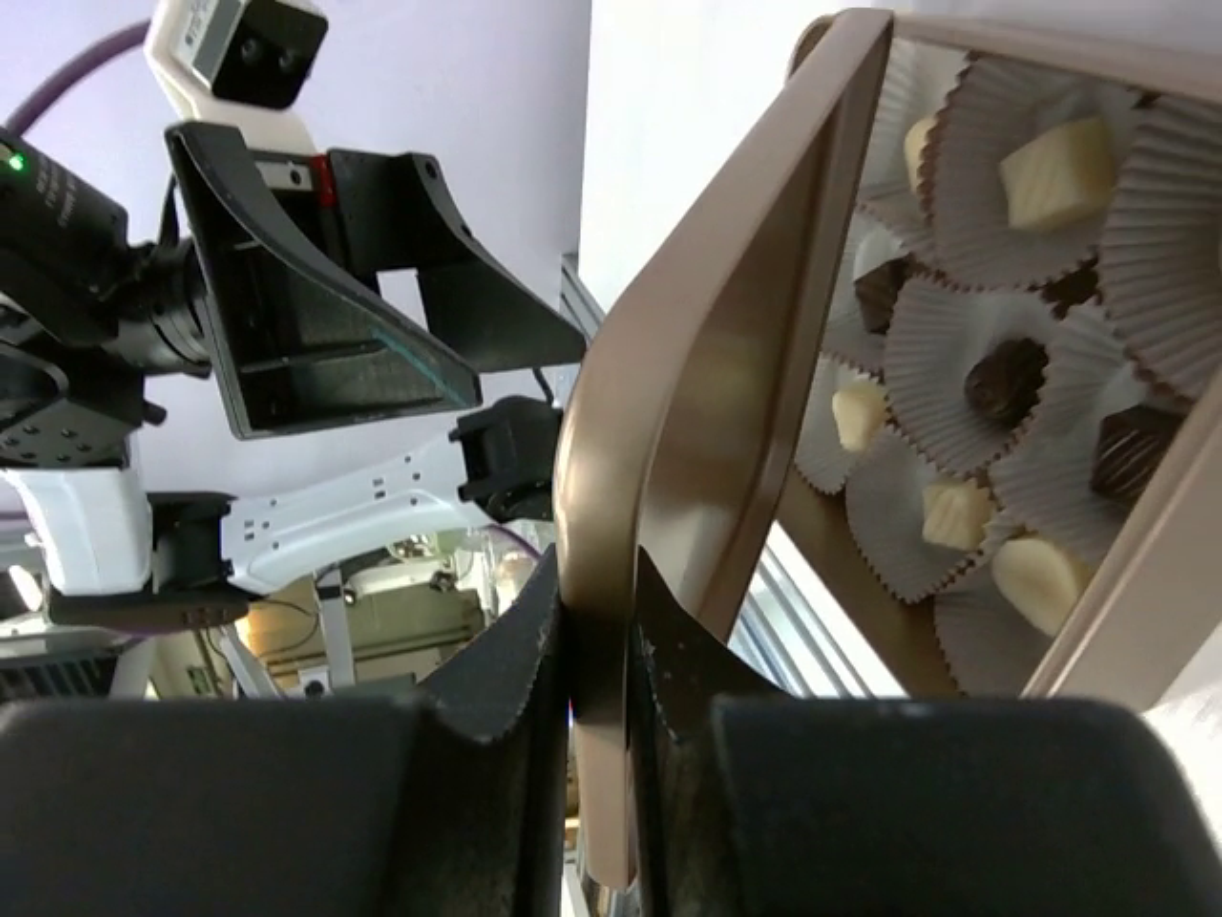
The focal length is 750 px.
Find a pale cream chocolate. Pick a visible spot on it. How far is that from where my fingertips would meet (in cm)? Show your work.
Where the fingertips would meet: at (598, 565), depth ~ 14.9 cm
Pale cream chocolate: at (1058, 180), depth ~ 21.6 cm
Ahead = object depth - fingertip depth = 21.6 - 14.9 = 6.7 cm
Right of the fingertips ~ 13.4 cm
Down from the fingertips ~ -10.3 cm
Distance = sqrt(ahead**2 + right**2 + down**2) = sqrt(6.7**2 + 13.4**2 + (-10.3)**2) = 18.2 cm
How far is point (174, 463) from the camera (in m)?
0.802
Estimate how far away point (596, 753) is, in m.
0.128
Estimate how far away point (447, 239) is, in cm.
33.1
